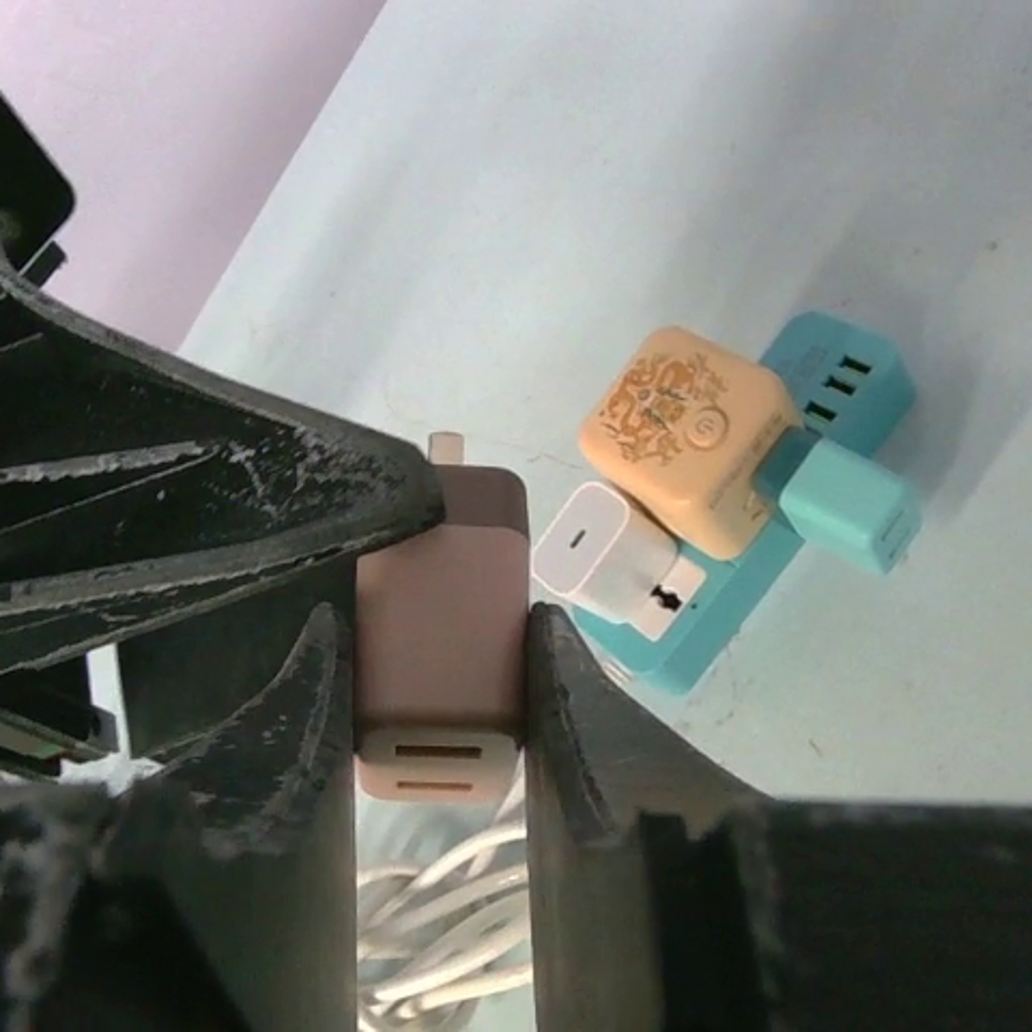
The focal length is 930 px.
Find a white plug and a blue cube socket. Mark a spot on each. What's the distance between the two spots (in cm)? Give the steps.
White plug: pixel (613, 568), depth ≈ 33.4 cm
Blue cube socket: pixel (841, 366), depth ≈ 34.8 cm
Offset across the image ≈ 11.7 cm
Depth offset = 34.8 - 33.4 = 1.4 cm
Straight-line distance = sqrt(offset across the image^2 + depth offset^2) = sqrt(11.7^2 + 1.4^2) = 11.8 cm
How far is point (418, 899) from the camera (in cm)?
37.7
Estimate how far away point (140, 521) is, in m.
0.139
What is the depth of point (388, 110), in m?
0.671
